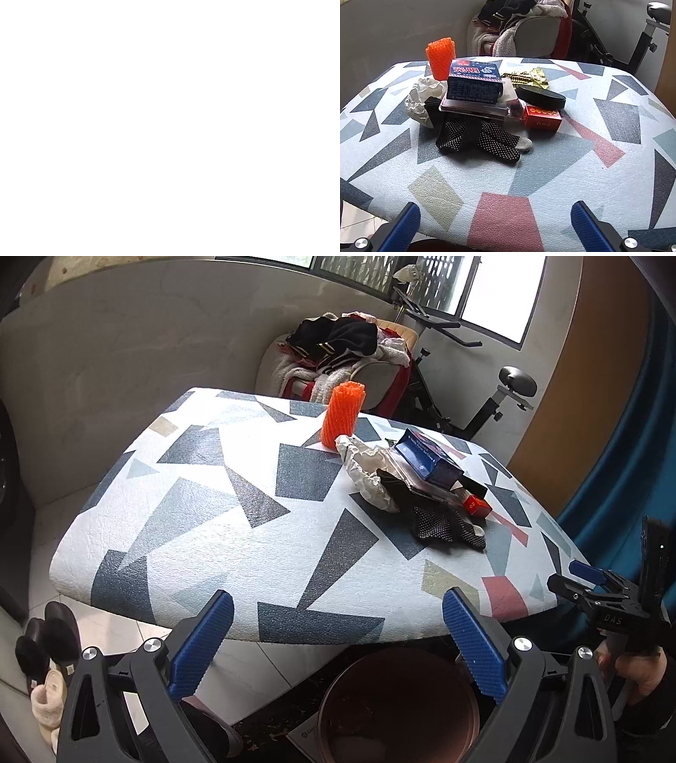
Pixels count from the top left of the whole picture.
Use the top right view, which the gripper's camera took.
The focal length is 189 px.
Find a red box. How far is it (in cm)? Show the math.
Location: (542, 119)
Edges: (537, 129), (543, 109)
Size in pixels = √((543 − 537)² + (129 − 109)²) = 21 px
Real size ≈ 3.2 cm
Distance = focal length × real size ÷ size in pixels = 189 × 3.2 ÷ 21 = 28.8 cm
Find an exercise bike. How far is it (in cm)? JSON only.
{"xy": [641, 49], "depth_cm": 66.8}
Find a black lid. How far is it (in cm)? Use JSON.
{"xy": [540, 97], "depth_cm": 28.6}
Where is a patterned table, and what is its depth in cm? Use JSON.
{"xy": [635, 169], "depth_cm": 22.3}
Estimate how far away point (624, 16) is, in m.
0.815
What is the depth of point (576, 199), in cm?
20.6
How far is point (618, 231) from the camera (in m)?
0.168
